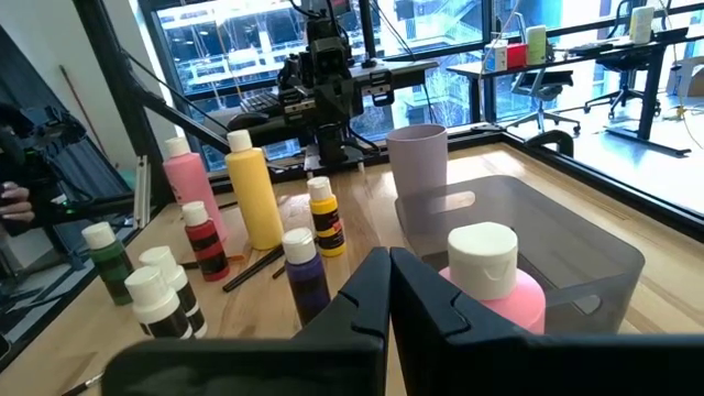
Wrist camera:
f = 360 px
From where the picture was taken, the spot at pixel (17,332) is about 0.383 m away.
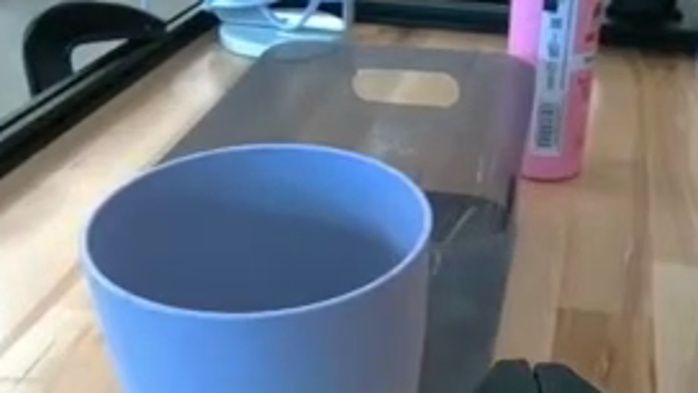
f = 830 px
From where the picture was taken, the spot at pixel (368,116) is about 0.450 m away.
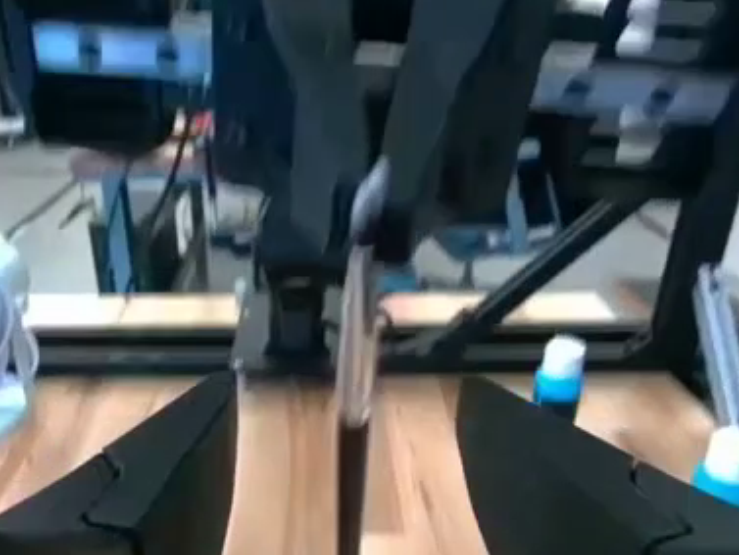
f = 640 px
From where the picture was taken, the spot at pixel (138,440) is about 0.075 m away.
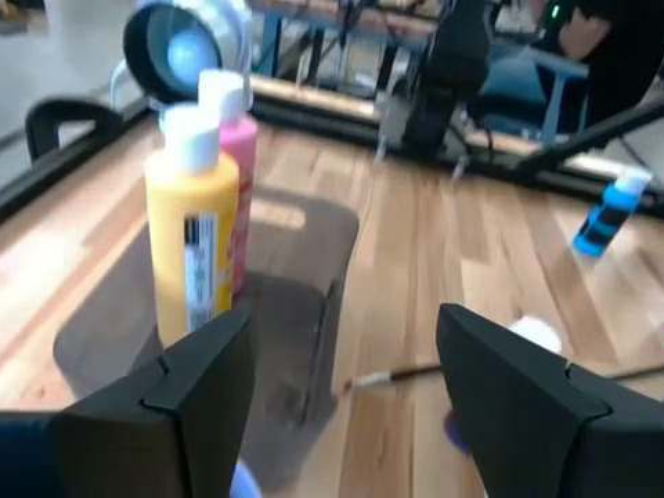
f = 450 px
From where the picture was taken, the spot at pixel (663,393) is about 0.373 m away.
